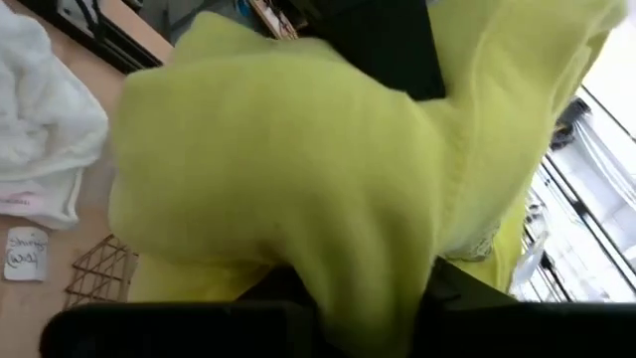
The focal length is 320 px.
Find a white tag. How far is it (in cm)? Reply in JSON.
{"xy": [25, 253], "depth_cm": 29.3}
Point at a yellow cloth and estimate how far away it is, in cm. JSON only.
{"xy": [368, 289], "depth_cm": 6.5}
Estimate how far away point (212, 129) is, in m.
0.06
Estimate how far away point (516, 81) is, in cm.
9.0
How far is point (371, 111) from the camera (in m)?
0.07
